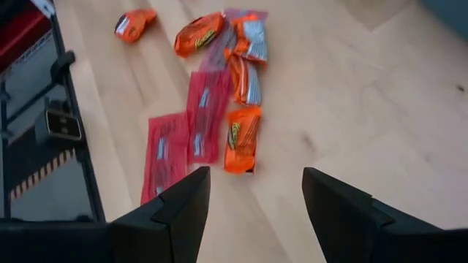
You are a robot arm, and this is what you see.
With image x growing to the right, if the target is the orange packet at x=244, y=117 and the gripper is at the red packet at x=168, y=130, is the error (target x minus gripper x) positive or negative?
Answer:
positive
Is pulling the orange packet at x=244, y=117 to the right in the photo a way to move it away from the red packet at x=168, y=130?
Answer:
yes
